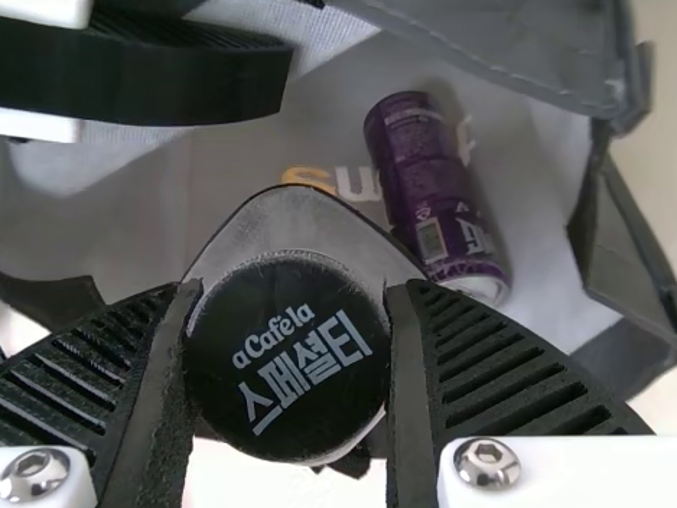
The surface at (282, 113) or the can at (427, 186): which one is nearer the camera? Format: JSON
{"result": "can at (427, 186)"}
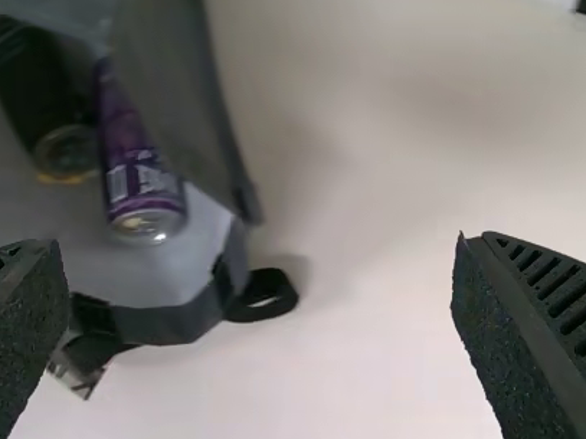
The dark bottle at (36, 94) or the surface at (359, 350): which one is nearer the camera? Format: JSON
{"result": "surface at (359, 350)"}
